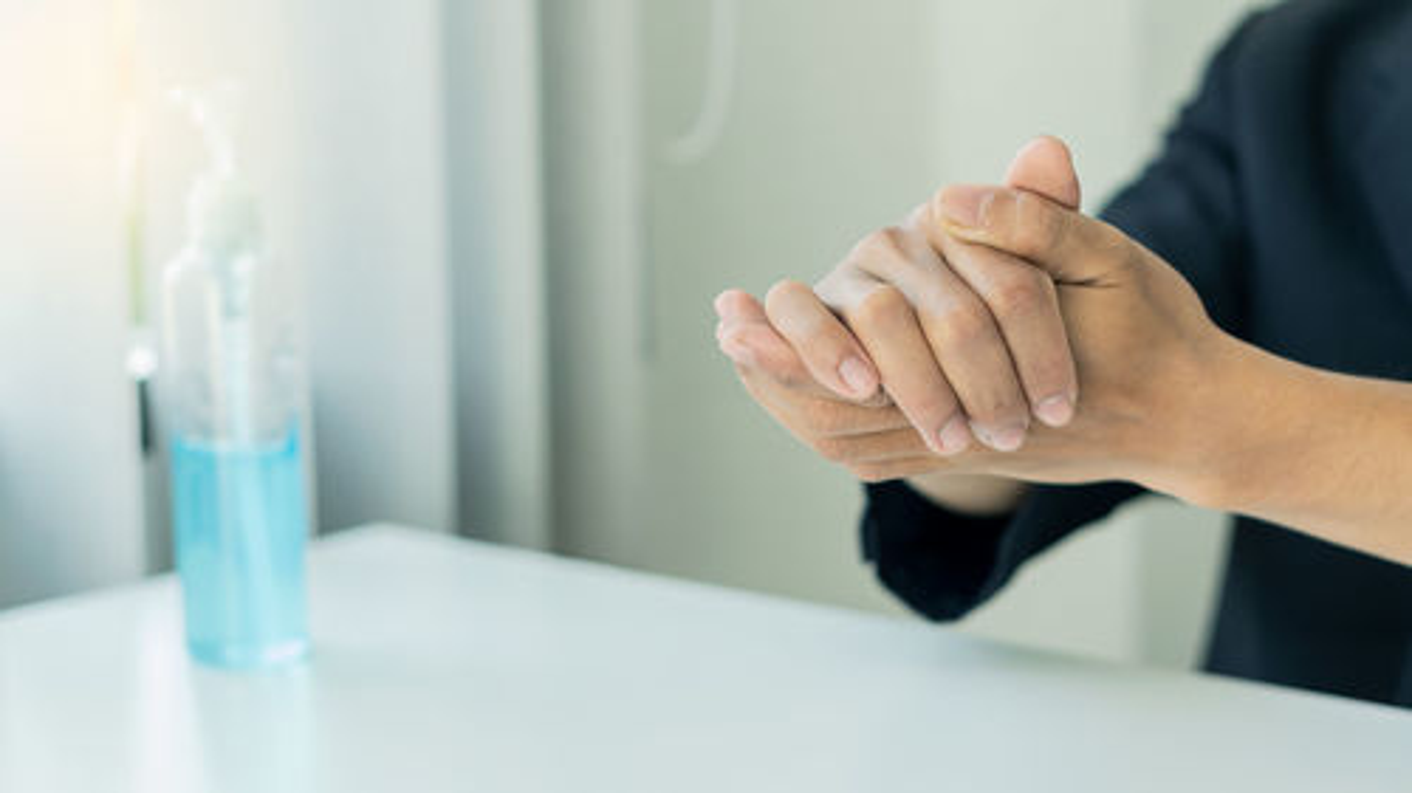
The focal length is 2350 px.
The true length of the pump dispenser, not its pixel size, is 205 millimetres.
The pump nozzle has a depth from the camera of 832 millimetres.
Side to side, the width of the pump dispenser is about 48 millimetres.
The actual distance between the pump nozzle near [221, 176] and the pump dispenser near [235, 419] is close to 86 millimetres.
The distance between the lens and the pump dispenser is 833 millimetres.
